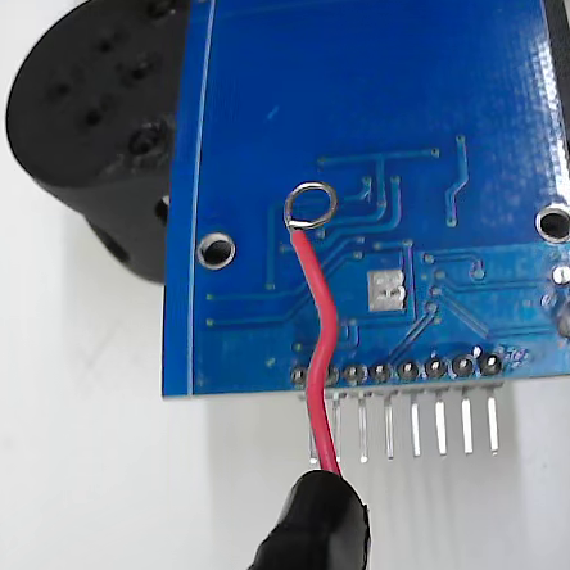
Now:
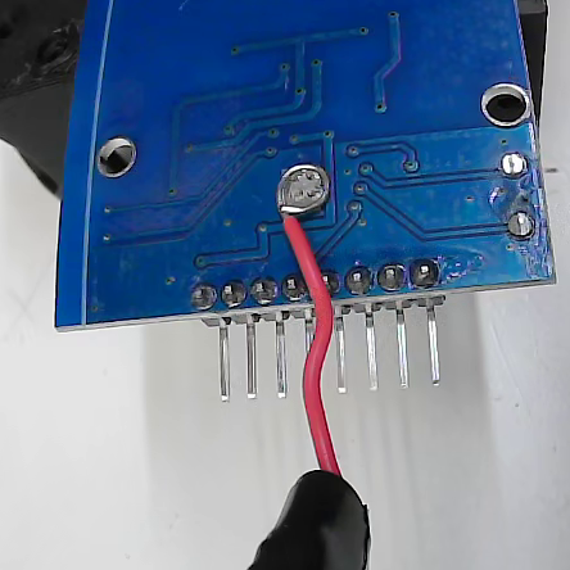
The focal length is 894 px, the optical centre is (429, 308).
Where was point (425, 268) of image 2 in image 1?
[492, 360]
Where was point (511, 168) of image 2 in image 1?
[560, 279]
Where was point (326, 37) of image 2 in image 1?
[403, 155]
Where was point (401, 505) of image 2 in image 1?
[442, 552]
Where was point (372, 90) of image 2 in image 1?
[444, 206]
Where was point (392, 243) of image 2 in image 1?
[462, 338]
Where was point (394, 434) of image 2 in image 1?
[437, 491]
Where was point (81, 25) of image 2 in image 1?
[173, 124]
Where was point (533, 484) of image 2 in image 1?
[557, 535]
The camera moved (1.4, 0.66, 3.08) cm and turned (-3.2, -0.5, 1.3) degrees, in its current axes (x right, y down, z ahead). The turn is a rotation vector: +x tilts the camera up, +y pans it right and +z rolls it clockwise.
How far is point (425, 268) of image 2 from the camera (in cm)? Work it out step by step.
Same point in image 1: (492, 360)
Lens distortion: small
Corrected for the turn = (492, 360) rotated by (3.2, 0.5, -1.3) degrees = (500, 309)
Disparity in x = 500 - 425 = 75 px
Pixels from centre = 500 - 429 = 71 px
Depth = (focal length × move right - pixels from centre × move ahead) / disparity = (894 × 1.4 - 71 × 3.08) / 75 = (1251.6 - 218.68) / 75 = 1032.92 / 75 = 13.8 cm
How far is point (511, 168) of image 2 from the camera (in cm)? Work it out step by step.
Same point in image 1: (560, 279)
Lens distortion: small
Corrected for the turn = (560, 279) rotated by (3.2, 0.5, -1.3) degrees = (567, 226)
Disparity in y = 226 - 168 = 58 px
Pixels from centre = 226 - 308 = -82 px
Depth = (focal length × move down - pixels from centre × move ahead) / disparity = (894 × 0.66 - (-82) × 3.08) / 58 = (590.04 - (-252.56)) / 58 = 842.6 / 58 = 14.5 cm
